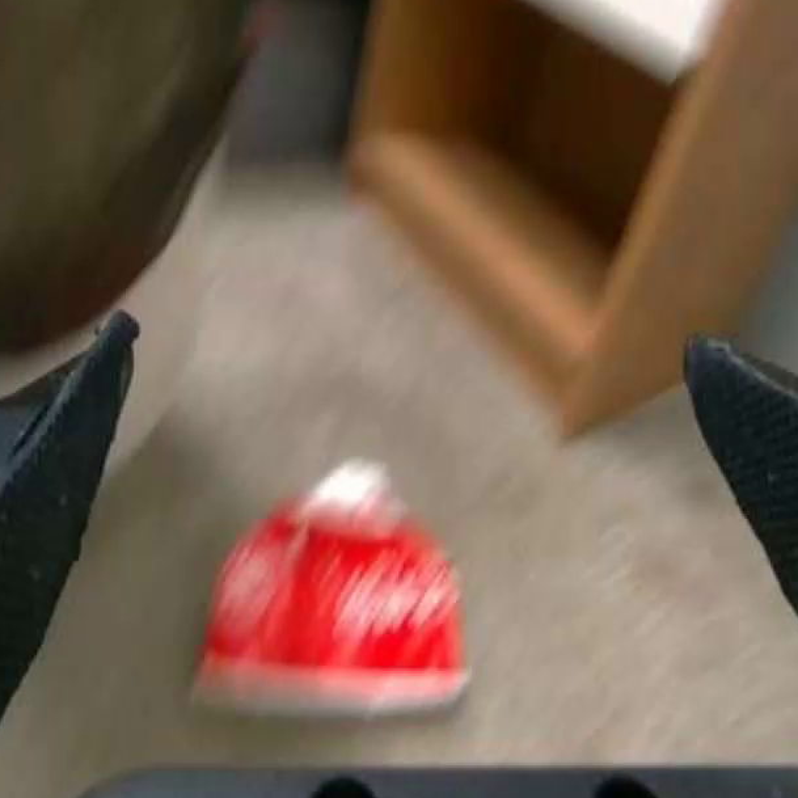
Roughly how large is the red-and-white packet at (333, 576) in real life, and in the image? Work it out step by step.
Real span ≈ 15.5 cm
Opposite edges: (331, 711), (335, 471)
Apparent span = √((335 − 331)² + (711 − 471)²) = 240 px
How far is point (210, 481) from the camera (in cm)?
45.6
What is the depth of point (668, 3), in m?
0.448
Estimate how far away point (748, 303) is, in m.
0.717
